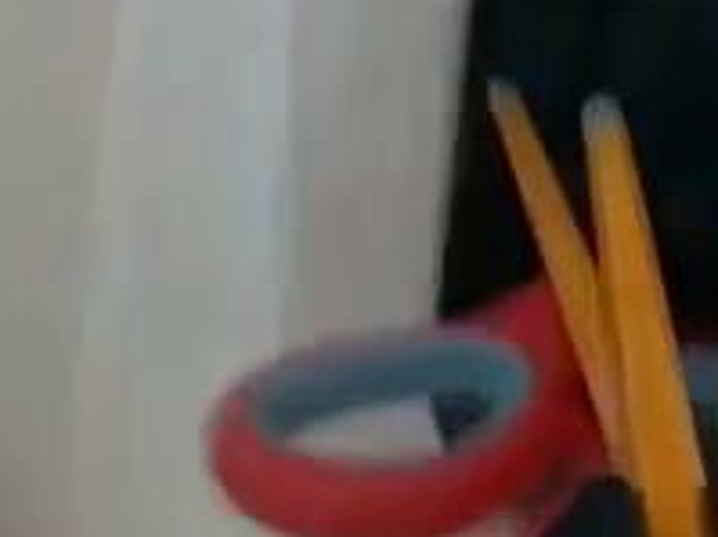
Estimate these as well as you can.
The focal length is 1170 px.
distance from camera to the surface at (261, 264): 287 mm
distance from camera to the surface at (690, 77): 200 mm
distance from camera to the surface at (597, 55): 208 mm
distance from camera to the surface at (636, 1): 207 mm
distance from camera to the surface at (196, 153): 300 mm
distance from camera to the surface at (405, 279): 281 mm
